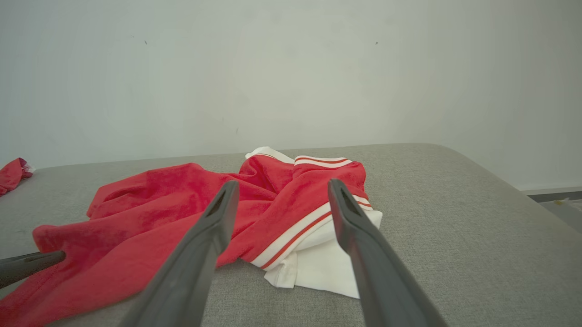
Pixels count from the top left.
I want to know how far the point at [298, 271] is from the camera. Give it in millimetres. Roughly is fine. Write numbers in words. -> Two hundred thirteen millimetres.
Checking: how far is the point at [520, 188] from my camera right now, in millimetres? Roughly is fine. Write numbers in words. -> Seven hundred forty-four millimetres.
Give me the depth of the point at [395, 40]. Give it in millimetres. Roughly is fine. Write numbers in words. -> Five hundred forty-three millimetres.
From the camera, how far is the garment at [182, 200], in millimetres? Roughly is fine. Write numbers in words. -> Two hundred seventy-six millimetres.
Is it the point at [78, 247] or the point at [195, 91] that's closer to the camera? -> The point at [78, 247].
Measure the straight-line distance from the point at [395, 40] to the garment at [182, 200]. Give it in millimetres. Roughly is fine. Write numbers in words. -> Six hundred one millimetres.
